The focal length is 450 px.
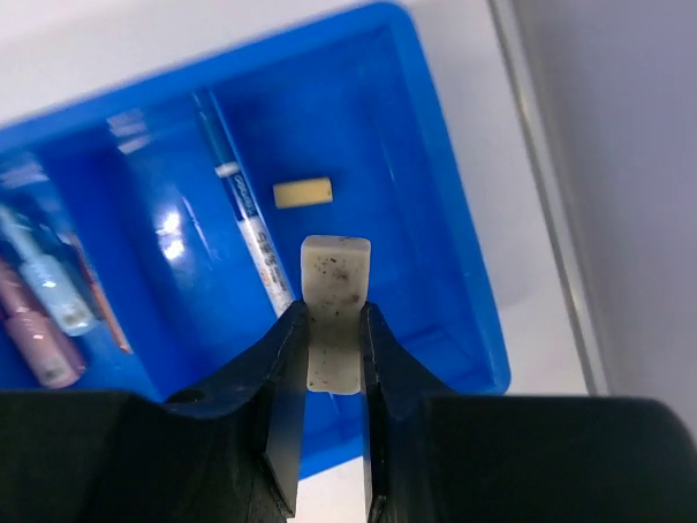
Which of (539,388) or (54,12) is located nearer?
(54,12)

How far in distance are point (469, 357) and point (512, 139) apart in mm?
143

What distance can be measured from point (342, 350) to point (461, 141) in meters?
0.194

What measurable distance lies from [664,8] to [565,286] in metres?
0.181

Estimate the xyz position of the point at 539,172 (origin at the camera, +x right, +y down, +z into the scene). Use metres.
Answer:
(0.133, -0.062, 0.310)

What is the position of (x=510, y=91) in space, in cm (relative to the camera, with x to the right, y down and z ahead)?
(10.6, -11.1, 29.0)

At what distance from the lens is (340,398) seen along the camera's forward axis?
26.9 cm

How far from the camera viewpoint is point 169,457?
50mm

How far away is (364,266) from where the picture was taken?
133 millimetres

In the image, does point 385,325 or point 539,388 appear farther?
point 539,388

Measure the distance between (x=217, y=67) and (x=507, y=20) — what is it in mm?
207

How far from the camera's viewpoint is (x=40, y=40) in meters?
0.241

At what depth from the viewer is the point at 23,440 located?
0.033 meters

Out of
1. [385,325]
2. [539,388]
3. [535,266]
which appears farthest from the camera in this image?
[539,388]

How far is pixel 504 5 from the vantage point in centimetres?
28.8

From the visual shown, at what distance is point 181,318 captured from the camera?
27.9 cm

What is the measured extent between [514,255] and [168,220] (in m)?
0.225

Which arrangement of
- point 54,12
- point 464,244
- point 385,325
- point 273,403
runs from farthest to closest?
point 54,12, point 464,244, point 385,325, point 273,403

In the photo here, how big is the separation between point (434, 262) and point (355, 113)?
0.100 meters

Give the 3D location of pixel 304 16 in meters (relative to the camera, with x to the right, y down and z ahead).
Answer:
(-0.025, -0.141, 0.258)

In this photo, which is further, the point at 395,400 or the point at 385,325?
the point at 385,325

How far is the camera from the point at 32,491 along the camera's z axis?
0.031 meters

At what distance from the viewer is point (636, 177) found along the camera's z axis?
26.9 centimetres
